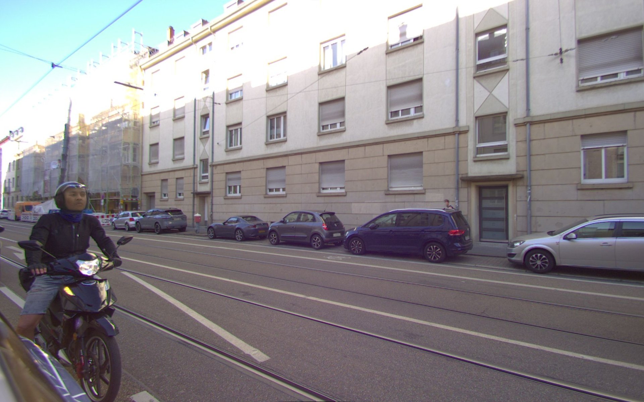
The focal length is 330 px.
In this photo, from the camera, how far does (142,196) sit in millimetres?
31065

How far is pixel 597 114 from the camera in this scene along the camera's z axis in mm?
11001

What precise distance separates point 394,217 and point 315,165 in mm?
6826

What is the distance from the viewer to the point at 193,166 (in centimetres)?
2568

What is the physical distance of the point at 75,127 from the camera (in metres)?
37.8

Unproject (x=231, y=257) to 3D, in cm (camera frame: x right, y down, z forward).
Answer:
(-268, 177, 1056)

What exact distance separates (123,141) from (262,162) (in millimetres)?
16709

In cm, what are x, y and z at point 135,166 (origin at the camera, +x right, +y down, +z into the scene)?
(-1665, -300, 3071)

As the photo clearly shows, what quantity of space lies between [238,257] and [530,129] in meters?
11.2

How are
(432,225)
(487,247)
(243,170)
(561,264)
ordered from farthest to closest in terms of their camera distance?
(243,170)
(487,247)
(432,225)
(561,264)

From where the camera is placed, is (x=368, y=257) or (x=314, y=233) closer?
(x=368, y=257)

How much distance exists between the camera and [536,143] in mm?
12051

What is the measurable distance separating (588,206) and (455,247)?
515 cm

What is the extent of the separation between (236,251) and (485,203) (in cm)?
998

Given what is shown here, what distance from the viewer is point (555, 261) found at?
8508 millimetres

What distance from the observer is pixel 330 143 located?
58.4 feet

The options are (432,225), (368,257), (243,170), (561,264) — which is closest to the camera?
(561,264)

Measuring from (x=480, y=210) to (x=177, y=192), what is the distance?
2294 centimetres

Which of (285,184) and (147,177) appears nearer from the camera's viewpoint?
(285,184)

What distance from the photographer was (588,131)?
36.6ft

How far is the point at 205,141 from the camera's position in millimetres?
25071

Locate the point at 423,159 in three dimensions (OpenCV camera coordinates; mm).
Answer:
(4629, -1700, 14602)
